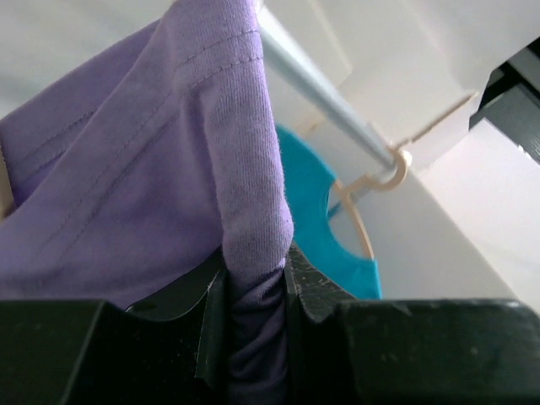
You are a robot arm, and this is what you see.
**Question:** Range to point (418, 125)? Answer in centimetres. Tell me briefly.
**Answer:** The camera is separated from point (418, 125) by 131.6 cm.

**Question:** Range to point (299, 242)? Answer in centimetres. Tell me briefly.
**Answer:** The camera is separated from point (299, 242) by 60.6 cm.

**Question:** Range to point (97, 138)? Answer in centimetres. Tell me briefly.
**Answer:** The camera is separated from point (97, 138) by 13.0 cm.

